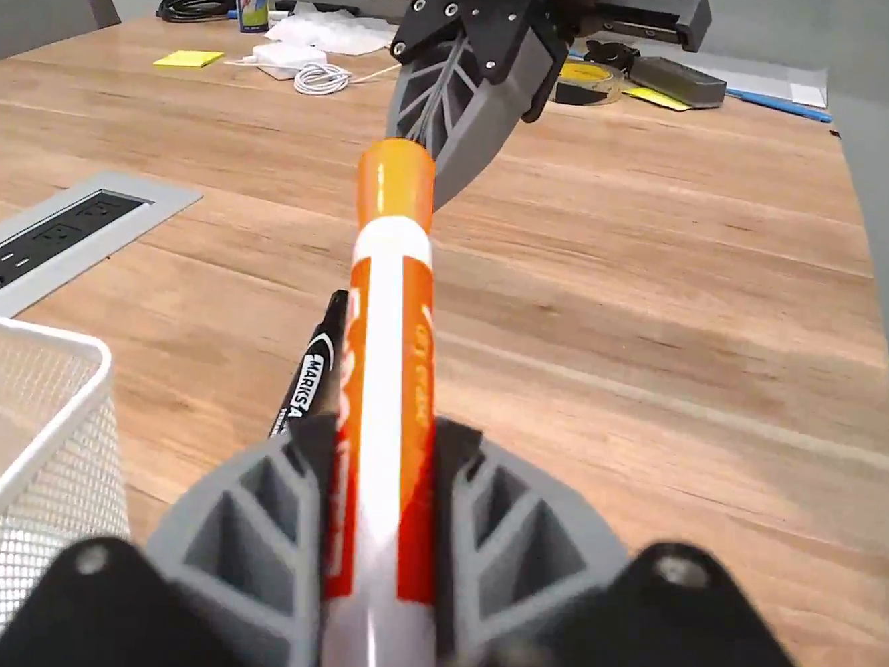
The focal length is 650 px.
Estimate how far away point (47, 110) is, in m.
0.742
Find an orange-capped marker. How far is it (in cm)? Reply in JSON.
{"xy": [377, 566], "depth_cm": 9.0}
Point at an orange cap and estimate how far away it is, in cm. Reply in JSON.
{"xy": [396, 169], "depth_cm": 14.5}
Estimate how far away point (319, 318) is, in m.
0.401
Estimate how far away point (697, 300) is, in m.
0.419
